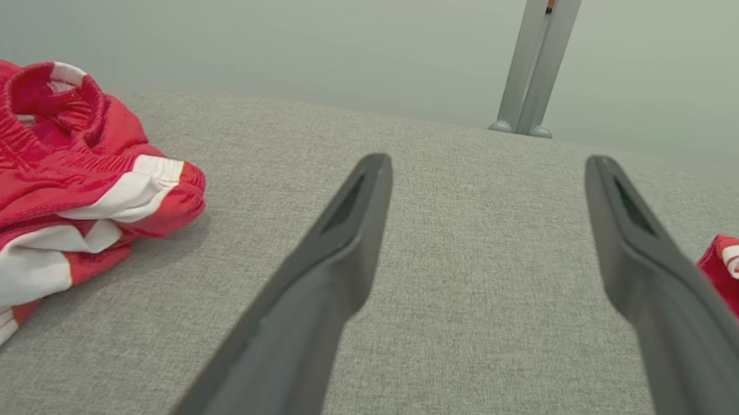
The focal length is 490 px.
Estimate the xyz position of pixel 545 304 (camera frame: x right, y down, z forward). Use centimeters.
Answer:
(9.8, 5.5, 26.8)

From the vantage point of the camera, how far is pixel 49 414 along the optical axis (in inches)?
8.61

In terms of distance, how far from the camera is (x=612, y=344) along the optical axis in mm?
248

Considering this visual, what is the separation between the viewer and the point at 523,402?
0.224 meters

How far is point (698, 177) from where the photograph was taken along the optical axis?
0.415 metres

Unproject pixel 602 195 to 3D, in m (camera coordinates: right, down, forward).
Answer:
(0.044, -0.002, 0.086)

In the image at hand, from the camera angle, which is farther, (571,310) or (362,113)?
(362,113)

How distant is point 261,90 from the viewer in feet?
2.486

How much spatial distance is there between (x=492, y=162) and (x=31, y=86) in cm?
32.3

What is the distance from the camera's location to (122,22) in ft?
2.359

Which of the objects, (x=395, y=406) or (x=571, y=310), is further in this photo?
(x=571, y=310)

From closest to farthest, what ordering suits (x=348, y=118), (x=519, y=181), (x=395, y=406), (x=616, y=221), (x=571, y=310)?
(x=616, y=221) < (x=395, y=406) < (x=571, y=310) < (x=519, y=181) < (x=348, y=118)

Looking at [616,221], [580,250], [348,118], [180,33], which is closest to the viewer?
[616,221]

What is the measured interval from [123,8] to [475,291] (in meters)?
0.667

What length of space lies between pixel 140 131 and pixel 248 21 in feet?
1.335

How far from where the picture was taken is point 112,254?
10.64 inches

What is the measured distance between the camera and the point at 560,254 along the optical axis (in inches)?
11.79

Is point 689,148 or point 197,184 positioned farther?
point 689,148

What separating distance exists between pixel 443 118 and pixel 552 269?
19.69 inches

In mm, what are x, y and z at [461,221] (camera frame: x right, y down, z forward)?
(60, 9, 320)

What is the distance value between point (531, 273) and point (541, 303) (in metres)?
0.023

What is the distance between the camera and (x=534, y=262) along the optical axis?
0.292 meters

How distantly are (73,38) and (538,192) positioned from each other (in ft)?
2.295
